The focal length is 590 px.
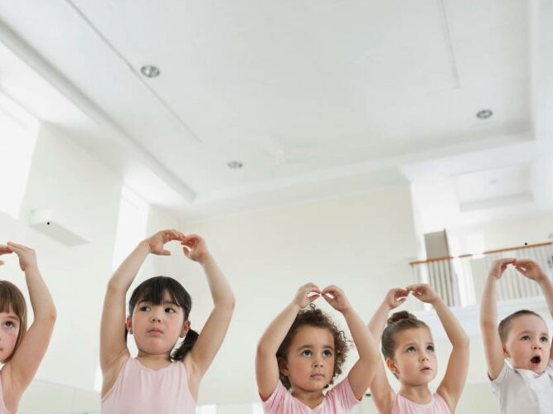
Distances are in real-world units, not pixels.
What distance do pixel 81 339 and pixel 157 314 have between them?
775 cm

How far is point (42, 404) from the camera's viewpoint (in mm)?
5625

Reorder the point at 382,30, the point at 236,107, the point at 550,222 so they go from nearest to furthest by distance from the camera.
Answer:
the point at 382,30 < the point at 236,107 < the point at 550,222

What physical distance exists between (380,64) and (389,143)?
2.37 m

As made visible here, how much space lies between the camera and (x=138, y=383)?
2.18 meters

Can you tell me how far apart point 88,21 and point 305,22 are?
9.58 feet

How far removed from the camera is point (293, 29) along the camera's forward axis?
825 centimetres

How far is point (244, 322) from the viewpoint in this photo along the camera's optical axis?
11.9 meters

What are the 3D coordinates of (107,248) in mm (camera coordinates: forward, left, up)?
(10477, 2931, -731)

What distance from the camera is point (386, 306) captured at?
9.03ft

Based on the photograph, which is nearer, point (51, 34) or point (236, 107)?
point (51, 34)

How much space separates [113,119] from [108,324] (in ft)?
27.7

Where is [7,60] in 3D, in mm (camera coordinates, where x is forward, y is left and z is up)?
(8427, 3693, 2010)

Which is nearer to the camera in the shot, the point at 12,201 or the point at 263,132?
the point at 12,201

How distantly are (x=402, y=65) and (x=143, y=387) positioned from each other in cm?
771

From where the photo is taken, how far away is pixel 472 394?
1027 centimetres

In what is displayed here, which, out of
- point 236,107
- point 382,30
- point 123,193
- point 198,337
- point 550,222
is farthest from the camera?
point 550,222

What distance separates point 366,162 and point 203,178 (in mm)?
3310

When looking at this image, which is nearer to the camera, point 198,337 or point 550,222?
point 198,337

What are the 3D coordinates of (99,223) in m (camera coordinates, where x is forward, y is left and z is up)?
(10.51, 3.07, -0.30)

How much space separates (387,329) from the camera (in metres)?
2.84

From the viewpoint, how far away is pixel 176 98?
971 centimetres

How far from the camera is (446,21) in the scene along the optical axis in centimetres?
804
